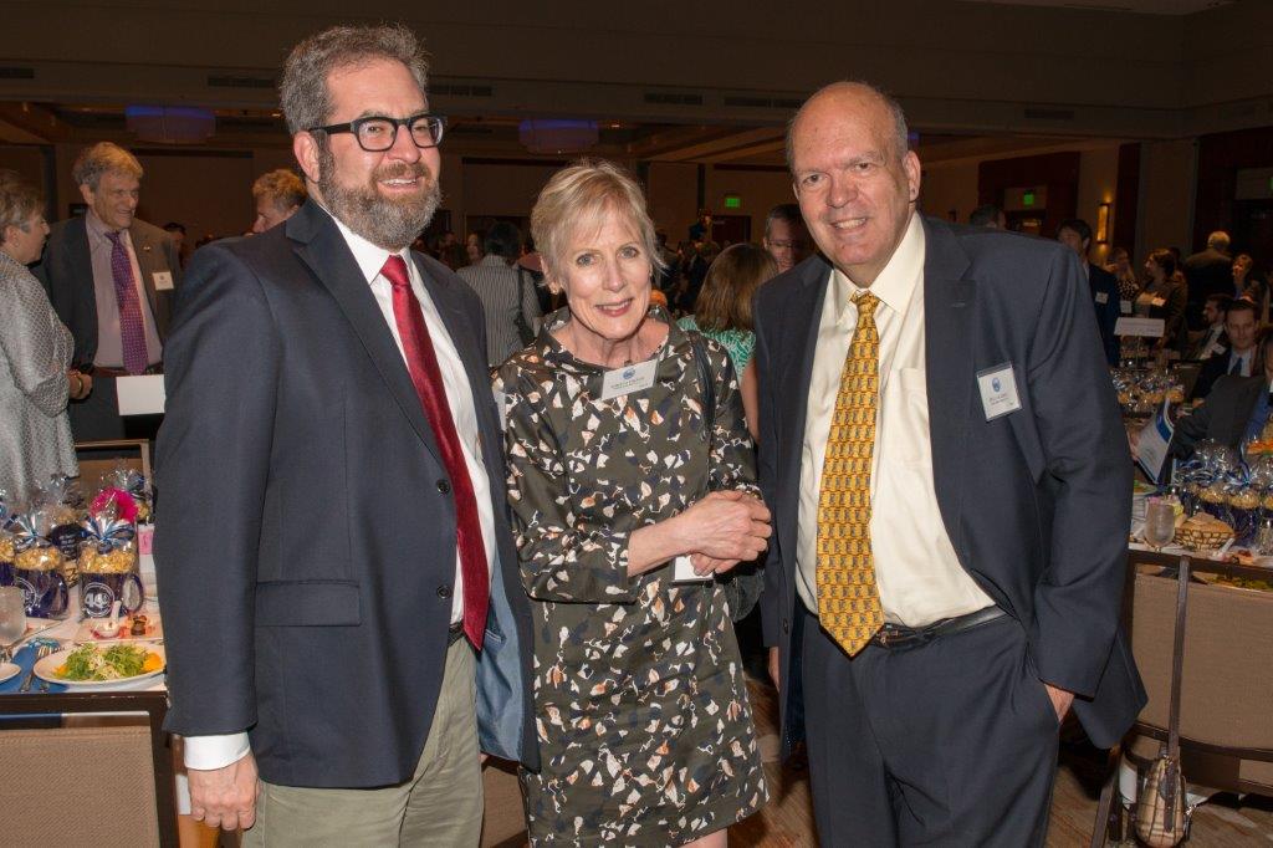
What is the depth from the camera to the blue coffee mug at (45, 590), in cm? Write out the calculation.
Edges: (17, 586), (68, 586)
Real size across the line of sight ≈ 13.3 cm
Size in the image = 68 - 17 = 51 px
Focal length ≈ 1030 px
Depth = focal length · real size / size in the image = 1030 · 13.3 / 51 = 268.6 cm
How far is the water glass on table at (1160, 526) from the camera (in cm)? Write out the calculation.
Edges: (1163, 497), (1157, 549)
Real size across the line of sight ≈ 16.5 cm
Size in the image = √((1163 - 1157)² + (549 - 497)²) = 52 px
Depth = focal length · real size / size in the image = 1030 · 16.5 / 52 = 326.8 cm
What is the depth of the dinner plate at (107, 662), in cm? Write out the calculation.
Edges: (33, 668), (165, 664)
Real size across the line of sight ≈ 28.3 cm
Size in the image = √((165 - 33)² + (668 - 664)²) = 132 px
Depth = focal length · real size / size in the image = 1030 · 28.3 / 132 = 220.8 cm
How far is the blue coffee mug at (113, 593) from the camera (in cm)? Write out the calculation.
Edges: (80, 595), (144, 595)
Real size across the line of sight ≈ 16.3 cm
Size in the image = 144 - 80 = 64 px
Depth = focal length · real size / size in the image = 1030 · 16.3 / 64 = 262.3 cm
